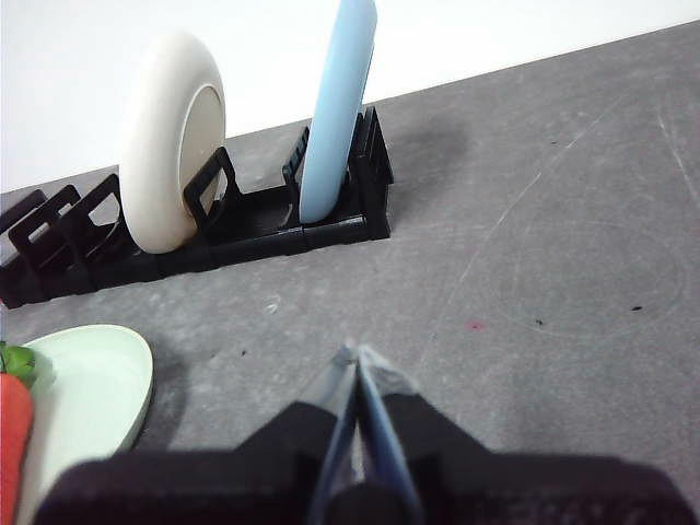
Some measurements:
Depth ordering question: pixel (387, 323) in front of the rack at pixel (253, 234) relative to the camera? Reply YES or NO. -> YES
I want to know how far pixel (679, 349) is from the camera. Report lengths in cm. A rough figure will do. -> 25
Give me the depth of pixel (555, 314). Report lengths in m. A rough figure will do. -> 0.29
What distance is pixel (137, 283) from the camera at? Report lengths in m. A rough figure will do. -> 0.47
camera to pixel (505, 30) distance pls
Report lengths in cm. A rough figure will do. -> 67
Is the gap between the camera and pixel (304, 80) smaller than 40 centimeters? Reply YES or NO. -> NO
